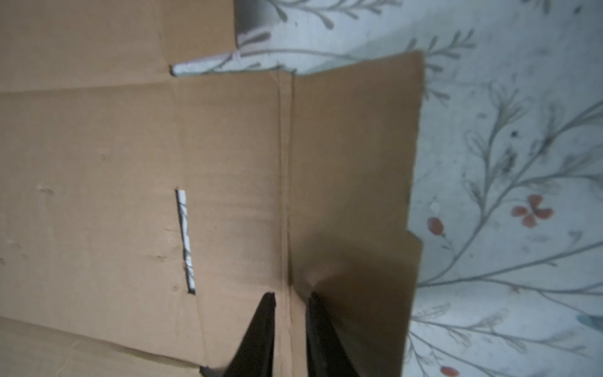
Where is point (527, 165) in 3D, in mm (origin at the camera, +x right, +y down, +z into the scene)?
(87, -6, 77)

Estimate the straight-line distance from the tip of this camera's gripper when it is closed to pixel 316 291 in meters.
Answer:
0.02

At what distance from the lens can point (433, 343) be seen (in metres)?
0.10

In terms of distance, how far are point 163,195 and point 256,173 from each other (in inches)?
2.08

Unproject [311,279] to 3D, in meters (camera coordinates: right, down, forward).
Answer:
(0.011, 0.044, 0.105)

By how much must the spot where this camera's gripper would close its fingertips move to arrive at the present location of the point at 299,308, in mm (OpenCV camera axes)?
(6, 11, 16)

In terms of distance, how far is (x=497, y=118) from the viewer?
0.08 m

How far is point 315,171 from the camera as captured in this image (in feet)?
0.30

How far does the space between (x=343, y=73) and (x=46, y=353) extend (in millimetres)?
280

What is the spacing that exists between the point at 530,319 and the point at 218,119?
15.6cm

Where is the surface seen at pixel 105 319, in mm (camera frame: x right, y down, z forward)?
(-124, 86, 142)

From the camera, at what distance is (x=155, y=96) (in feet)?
0.32

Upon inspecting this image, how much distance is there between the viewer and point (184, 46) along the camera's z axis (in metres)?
0.09

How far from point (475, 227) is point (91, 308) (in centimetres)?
22.6

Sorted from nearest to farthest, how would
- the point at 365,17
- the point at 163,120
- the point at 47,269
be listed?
the point at 365,17
the point at 163,120
the point at 47,269

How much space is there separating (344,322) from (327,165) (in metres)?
0.07

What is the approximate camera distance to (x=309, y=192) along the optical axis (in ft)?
0.31

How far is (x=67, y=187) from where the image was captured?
12.1 centimetres

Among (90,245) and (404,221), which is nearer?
(404,221)

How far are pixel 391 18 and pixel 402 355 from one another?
14.0 centimetres

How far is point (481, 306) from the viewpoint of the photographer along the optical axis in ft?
0.30

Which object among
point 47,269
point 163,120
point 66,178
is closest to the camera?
point 163,120

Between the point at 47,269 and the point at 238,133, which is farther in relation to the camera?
the point at 47,269

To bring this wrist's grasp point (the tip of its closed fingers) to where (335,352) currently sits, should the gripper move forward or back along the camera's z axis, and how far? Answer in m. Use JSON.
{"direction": "back", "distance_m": 0.032}

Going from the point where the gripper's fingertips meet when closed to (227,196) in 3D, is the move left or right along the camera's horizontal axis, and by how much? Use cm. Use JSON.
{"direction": "left", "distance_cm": 3.0}

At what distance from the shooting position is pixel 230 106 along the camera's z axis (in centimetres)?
9.3

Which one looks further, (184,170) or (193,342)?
(193,342)
